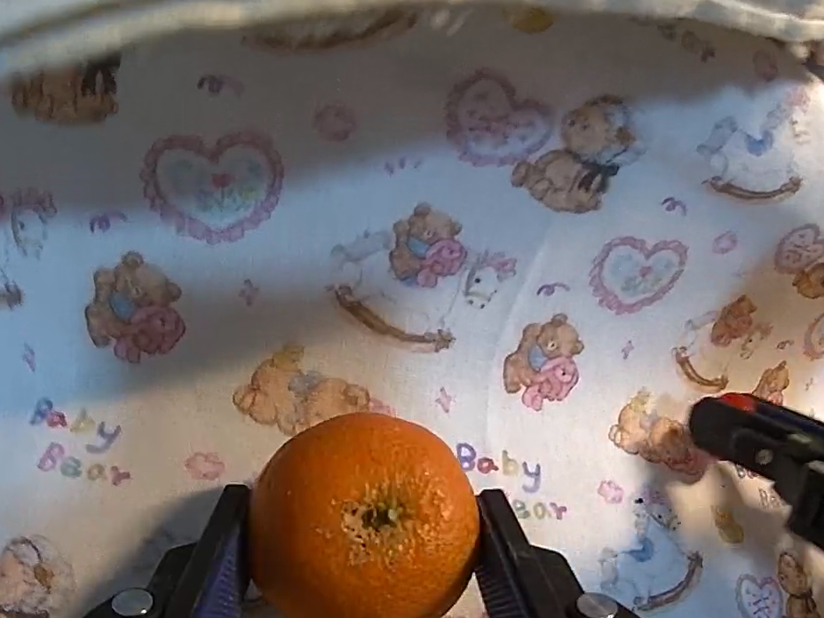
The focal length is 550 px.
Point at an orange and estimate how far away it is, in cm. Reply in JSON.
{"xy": [363, 518], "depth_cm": 9.7}
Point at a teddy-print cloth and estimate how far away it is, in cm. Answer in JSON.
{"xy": [48, 309], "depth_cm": 14.0}
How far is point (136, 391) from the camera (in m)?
0.155
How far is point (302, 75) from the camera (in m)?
0.114
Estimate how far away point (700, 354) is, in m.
0.187
